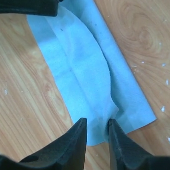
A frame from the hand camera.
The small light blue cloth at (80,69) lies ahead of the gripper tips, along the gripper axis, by 41 millimeters.
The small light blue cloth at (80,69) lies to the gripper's left.
